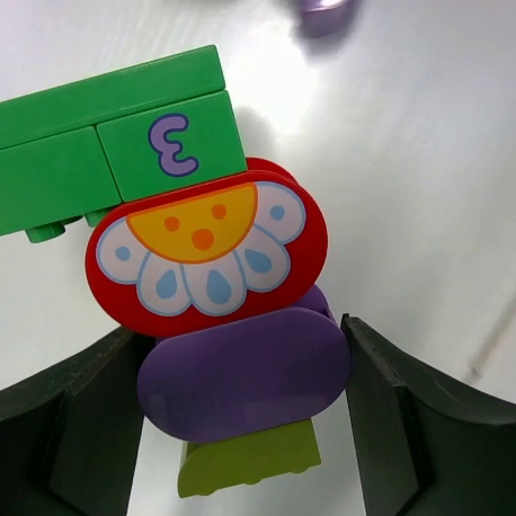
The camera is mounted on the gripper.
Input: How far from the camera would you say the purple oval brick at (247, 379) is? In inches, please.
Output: 4.6 inches.
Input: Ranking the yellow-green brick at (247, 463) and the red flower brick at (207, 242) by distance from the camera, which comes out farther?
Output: The yellow-green brick.
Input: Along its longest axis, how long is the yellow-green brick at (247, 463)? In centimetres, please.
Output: 4.1 centimetres.
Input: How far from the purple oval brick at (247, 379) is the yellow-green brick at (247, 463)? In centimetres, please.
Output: 2.8 centimetres.
